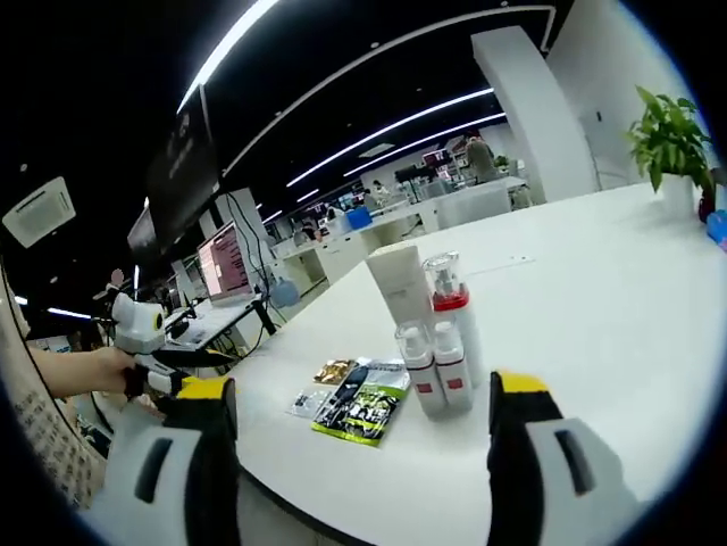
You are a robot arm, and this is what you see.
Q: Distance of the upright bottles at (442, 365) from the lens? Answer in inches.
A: Approximately 8.2 inches.
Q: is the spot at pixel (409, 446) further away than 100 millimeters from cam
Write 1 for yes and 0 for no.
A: 1
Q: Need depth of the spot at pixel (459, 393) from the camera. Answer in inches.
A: Roughly 8.3 inches.
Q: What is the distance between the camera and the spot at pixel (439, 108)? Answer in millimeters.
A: Roughly 3792 millimeters.
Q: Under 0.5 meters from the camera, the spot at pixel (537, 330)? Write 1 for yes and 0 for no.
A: 1
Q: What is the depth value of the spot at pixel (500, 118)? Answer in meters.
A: Around 4.220 meters.
